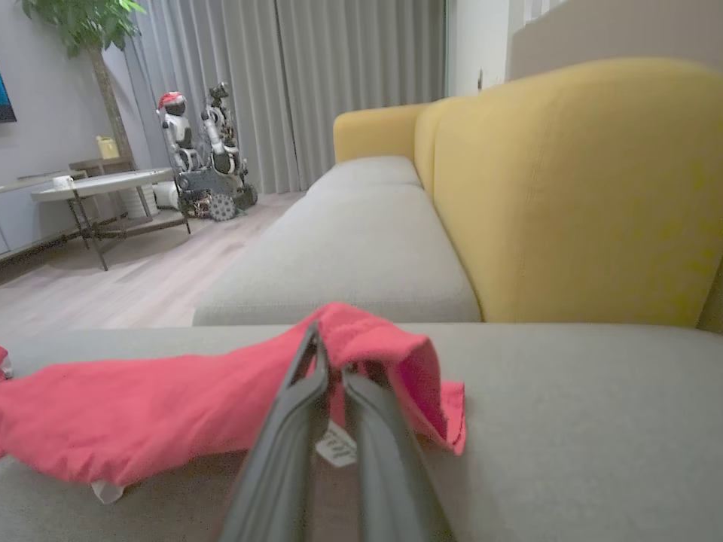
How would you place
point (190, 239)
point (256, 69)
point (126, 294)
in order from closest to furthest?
1. point (126, 294)
2. point (190, 239)
3. point (256, 69)

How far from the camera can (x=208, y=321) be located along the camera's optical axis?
69.7 cm

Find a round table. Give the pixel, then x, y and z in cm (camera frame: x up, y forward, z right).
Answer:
(100, 185), at (45.8, 190.4, -138.7)

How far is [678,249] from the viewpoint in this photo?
0.540 meters

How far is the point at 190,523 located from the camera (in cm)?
24.6

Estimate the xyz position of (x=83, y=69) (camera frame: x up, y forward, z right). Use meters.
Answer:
(1.653, 2.937, -2.261)

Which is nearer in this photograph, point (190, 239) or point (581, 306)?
point (581, 306)

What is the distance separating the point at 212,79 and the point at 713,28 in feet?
12.410

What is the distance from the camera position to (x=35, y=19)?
2.495 m

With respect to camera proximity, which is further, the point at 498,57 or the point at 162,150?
the point at 162,150

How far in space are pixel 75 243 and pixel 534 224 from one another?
3.154 metres

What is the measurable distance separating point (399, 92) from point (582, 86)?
3.234 meters

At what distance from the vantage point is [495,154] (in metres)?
0.664

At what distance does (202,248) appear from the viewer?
221.9 centimetres

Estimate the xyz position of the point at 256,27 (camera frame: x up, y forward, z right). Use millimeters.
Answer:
(2144, 3351, -928)

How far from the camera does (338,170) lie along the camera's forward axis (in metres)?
2.283

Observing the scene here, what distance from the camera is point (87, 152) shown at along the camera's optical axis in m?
2.922

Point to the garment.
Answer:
(152, 406)

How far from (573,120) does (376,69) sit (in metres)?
3.298
